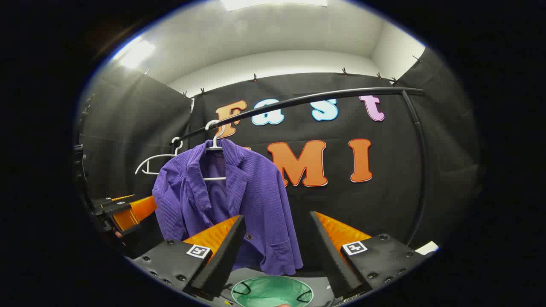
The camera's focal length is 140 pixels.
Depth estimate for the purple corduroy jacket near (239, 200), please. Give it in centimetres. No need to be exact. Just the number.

35

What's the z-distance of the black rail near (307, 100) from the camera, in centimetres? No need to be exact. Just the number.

26

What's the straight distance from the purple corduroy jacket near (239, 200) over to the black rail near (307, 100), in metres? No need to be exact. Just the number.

0.33

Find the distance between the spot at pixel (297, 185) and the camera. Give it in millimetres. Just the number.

871

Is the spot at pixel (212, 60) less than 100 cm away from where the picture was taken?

No

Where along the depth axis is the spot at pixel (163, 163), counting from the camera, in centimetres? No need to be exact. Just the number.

75

